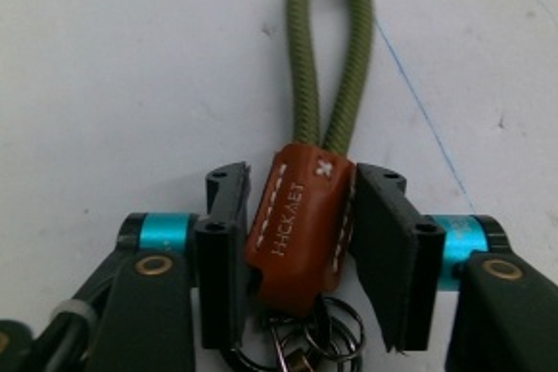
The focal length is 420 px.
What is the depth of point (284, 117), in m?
0.122
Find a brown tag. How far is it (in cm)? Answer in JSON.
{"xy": [302, 227], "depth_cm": 9.5}
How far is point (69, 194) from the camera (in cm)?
11.6
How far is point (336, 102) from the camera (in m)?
0.119
